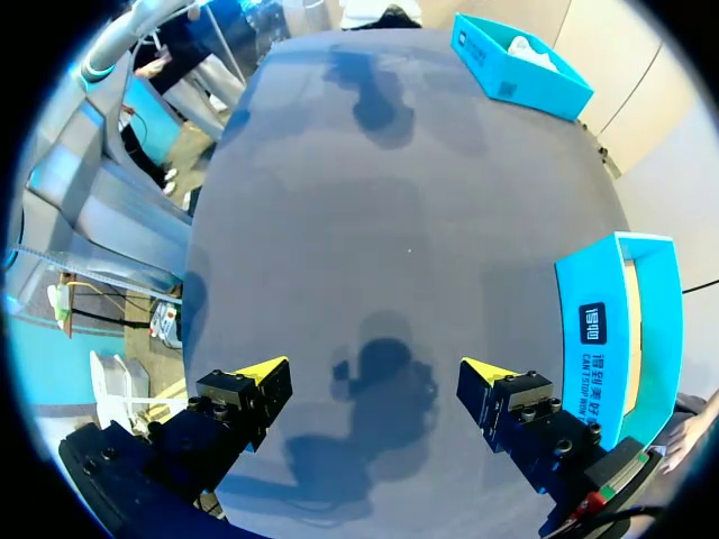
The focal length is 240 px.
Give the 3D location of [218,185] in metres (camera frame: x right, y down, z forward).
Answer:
(-0.313, -0.180, 0.370)

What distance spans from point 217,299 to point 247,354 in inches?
4.14

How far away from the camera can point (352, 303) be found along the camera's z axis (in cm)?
31.0

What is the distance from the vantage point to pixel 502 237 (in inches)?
12.55

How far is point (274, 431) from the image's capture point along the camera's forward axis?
27.5cm

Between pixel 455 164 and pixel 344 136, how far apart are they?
0.667ft

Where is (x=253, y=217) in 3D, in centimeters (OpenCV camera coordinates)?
(-20.3, -9.8, 34.7)

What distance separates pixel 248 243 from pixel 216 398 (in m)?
0.324

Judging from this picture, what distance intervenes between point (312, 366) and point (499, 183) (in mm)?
407

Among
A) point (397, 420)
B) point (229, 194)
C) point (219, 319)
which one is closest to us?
point (397, 420)

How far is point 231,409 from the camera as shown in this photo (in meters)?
0.062

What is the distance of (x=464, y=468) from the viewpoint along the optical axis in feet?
0.811

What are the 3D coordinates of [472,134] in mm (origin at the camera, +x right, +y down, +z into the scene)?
(184, -271, 364)

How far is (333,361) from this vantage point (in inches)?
11.63

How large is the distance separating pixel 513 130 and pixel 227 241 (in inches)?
23.54

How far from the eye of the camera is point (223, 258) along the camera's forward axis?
335 millimetres

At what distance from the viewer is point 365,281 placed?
12.44 inches

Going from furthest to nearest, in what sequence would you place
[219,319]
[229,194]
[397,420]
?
[229,194] → [219,319] → [397,420]

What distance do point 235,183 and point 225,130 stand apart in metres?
0.212

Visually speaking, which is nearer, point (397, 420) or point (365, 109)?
point (397, 420)

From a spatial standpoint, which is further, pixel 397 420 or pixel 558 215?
pixel 558 215

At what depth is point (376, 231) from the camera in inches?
12.98
